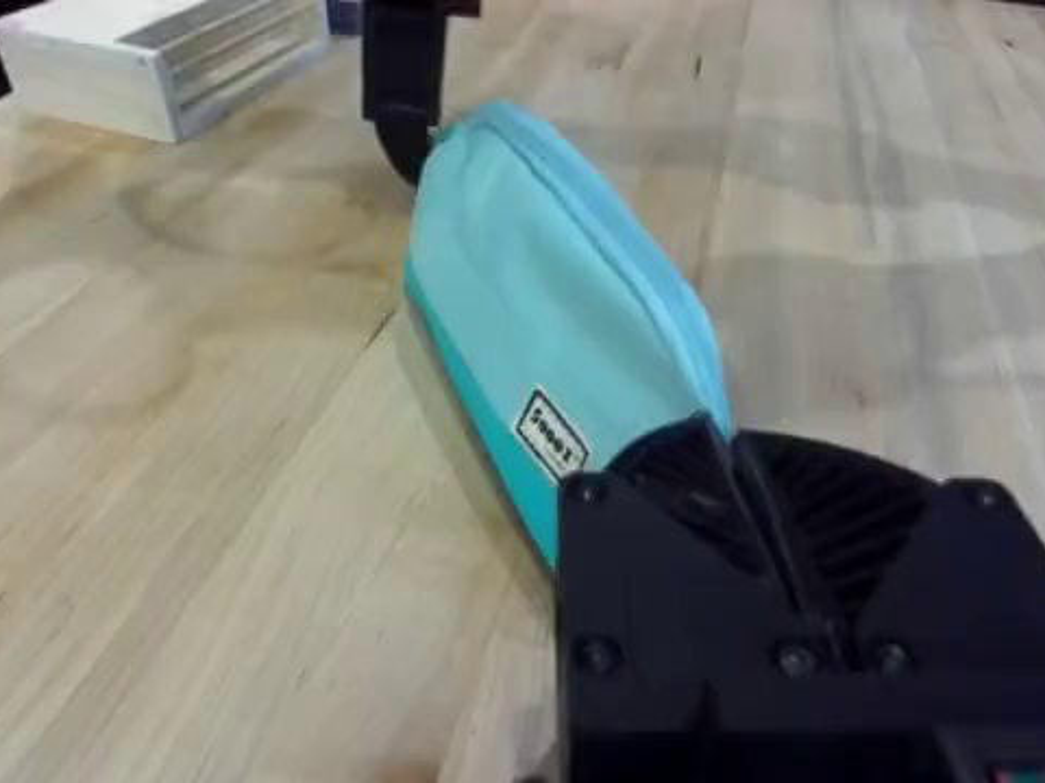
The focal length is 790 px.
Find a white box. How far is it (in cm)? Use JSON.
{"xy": [136, 66], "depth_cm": 47.2}
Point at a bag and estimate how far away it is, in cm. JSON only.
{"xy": [564, 318], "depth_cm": 23.8}
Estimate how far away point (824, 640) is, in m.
0.107
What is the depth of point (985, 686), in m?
0.089
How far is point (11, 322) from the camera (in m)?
0.355
